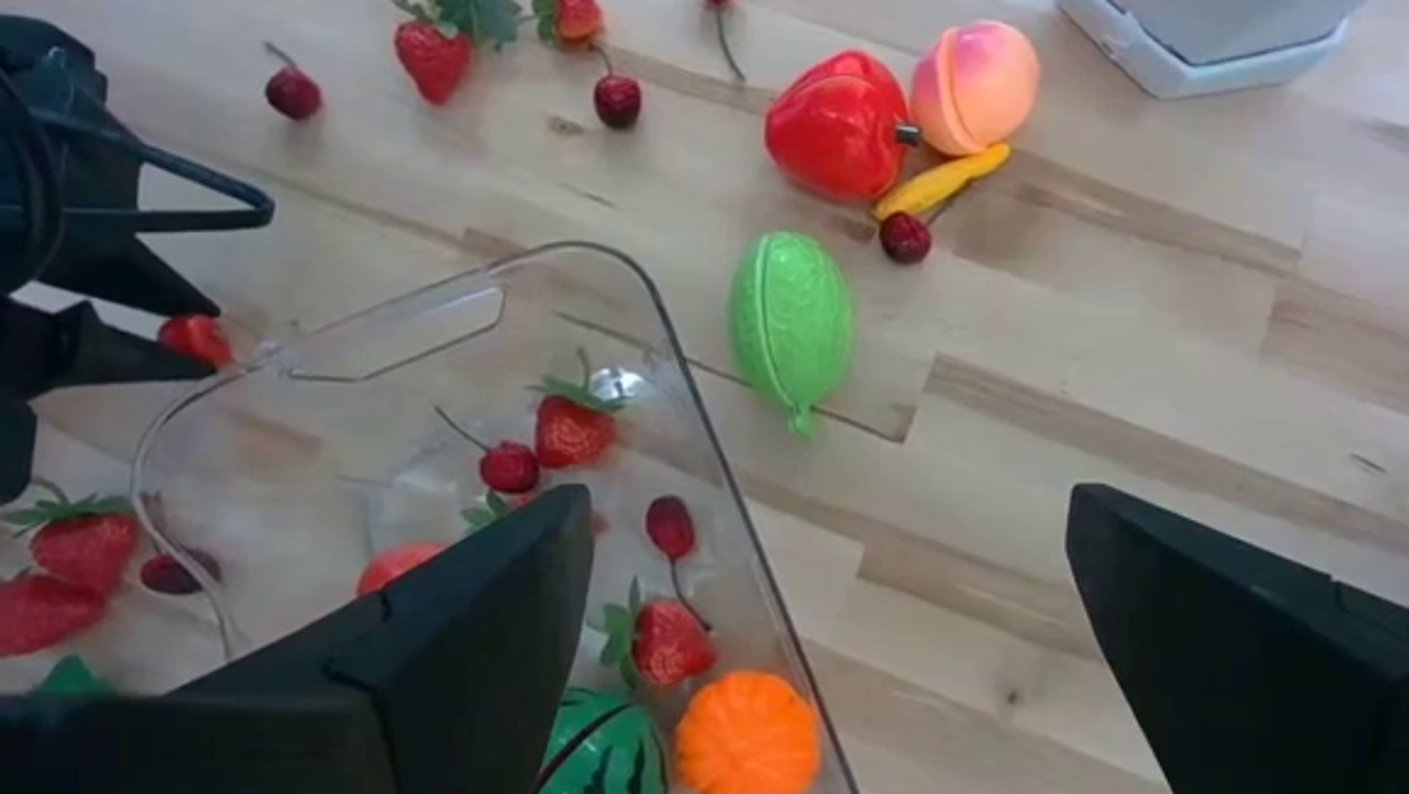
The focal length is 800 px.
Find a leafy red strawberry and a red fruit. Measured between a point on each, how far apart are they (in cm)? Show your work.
Leafy red strawberry: pixel (84, 541), depth ≈ 32.3 cm
Red fruit: pixel (52, 609), depth ≈ 32.2 cm
Difference across the image ≈ 3.0 cm
Depth difference = 32.3 − 32.2 = 0.1 cm
Total distance = √(difference across the image² + depth difference²) = √(3.0² + 0.1²) = 3.0 cm
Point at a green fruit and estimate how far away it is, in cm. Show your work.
Pixel: (789, 304)
Opposite edges: (784, 407), (796, 232)
Size in the image = √((796 − 784)² + (407 − 232)²) = 175 px
Physical size ≈ 7.0 cm
Depth = focal length × physical size / size in the image = 800 × 7.0 / 175 = 32.0 cm
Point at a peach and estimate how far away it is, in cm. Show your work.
Pixel: (980, 69)
Opposite edges: (915, 114), (1035, 54)
Size in the image = √((1035 − 915)² + (114 − 54)²) = 134 px
Physical size ≈ 5.7 cm
Depth = focal length × physical size / size in the image = 800 × 5.7 / 134 = 34.0 cm
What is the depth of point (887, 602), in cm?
32.3
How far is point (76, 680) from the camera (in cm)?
31.5
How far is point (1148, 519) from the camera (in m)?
0.093
